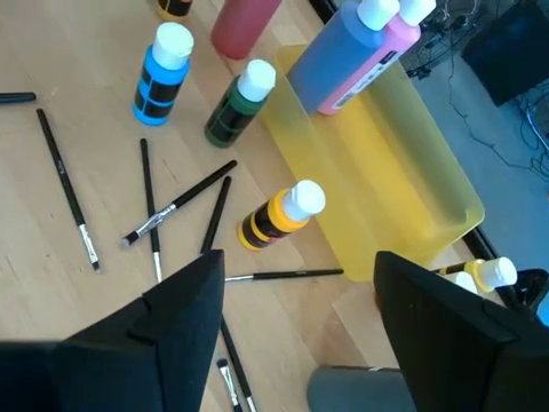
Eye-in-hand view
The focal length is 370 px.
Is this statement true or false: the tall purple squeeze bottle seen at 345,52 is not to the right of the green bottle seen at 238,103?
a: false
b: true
a: false

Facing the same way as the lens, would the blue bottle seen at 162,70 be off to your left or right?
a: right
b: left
b: left

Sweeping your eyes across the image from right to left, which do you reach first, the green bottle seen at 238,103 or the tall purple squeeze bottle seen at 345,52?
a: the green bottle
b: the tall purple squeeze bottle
b: the tall purple squeeze bottle

